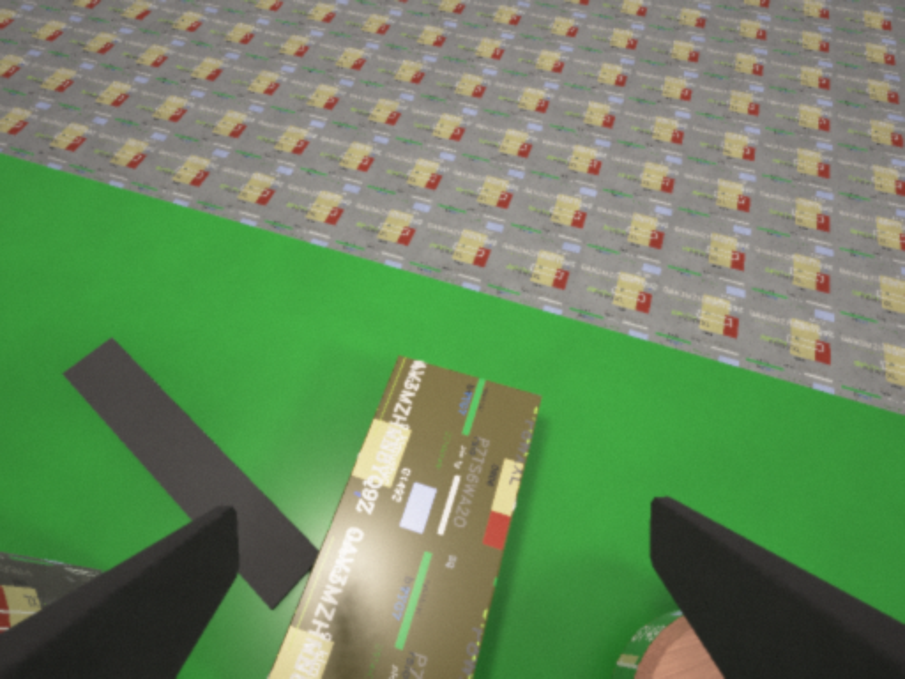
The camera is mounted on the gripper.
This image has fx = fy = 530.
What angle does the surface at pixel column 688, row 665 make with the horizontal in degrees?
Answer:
0
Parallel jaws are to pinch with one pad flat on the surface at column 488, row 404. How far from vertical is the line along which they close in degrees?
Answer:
0
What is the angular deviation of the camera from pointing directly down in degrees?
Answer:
29
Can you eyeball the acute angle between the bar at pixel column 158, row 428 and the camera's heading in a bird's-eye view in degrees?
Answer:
50
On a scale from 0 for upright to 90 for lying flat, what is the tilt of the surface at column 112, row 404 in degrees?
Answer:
90
